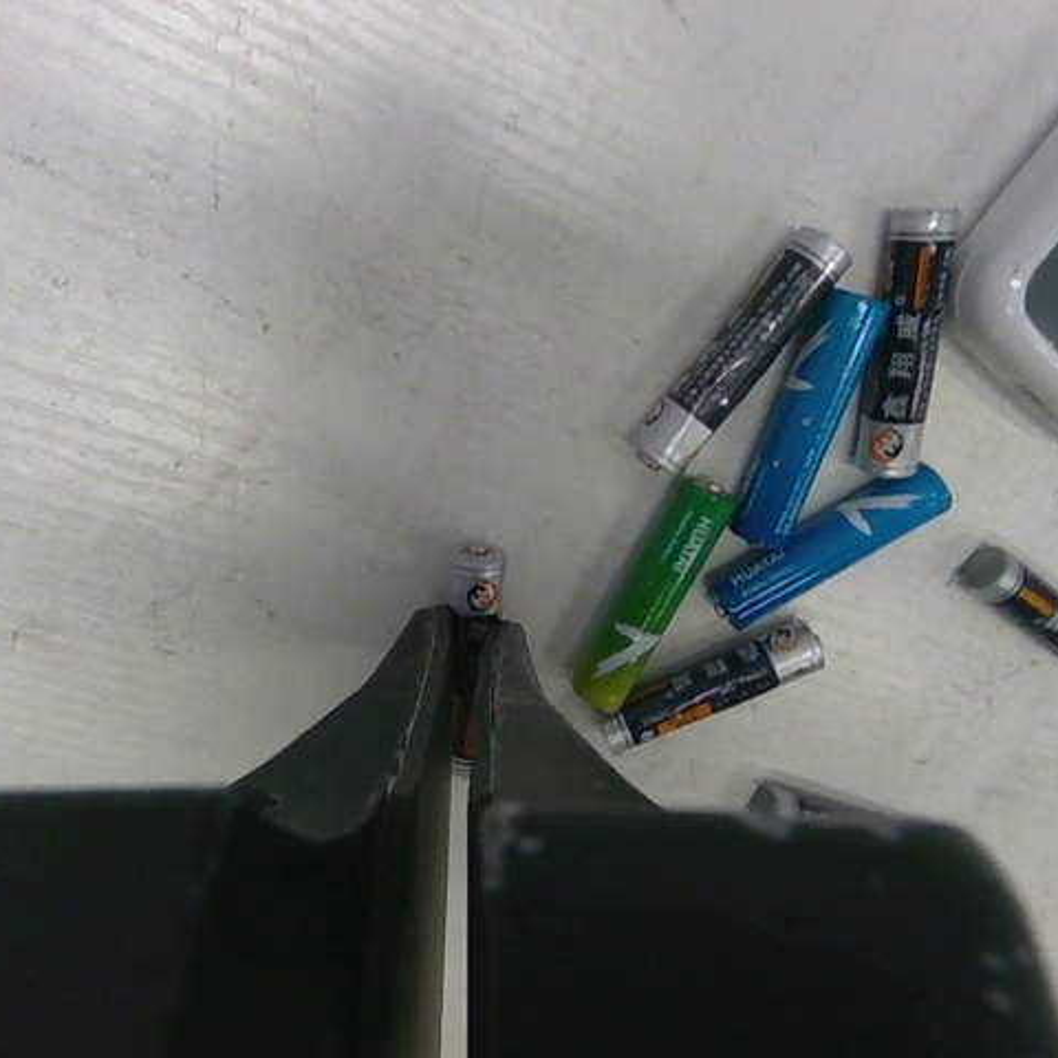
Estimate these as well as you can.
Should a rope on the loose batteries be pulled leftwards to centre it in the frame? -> yes
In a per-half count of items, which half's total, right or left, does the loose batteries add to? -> right
